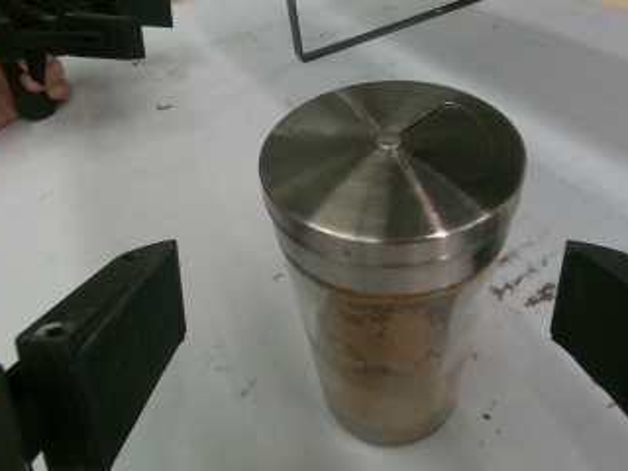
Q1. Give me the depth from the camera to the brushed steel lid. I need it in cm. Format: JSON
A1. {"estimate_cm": 7.7}

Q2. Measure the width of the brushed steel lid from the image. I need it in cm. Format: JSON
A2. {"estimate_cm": 4.3}

